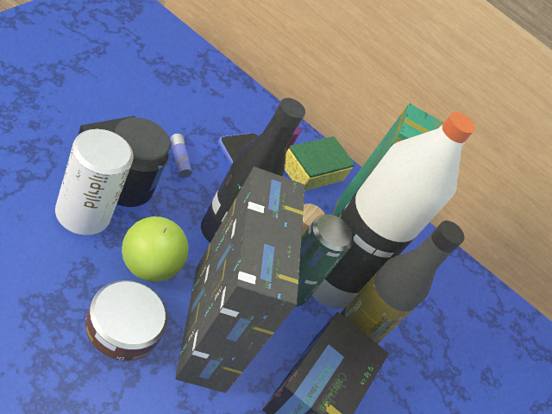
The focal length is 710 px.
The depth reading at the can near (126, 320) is 76cm.
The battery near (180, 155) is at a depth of 97cm.
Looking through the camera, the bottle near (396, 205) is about 78cm away.
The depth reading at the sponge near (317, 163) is 103cm.
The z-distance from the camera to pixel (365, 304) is 84cm.
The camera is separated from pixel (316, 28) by 129cm.
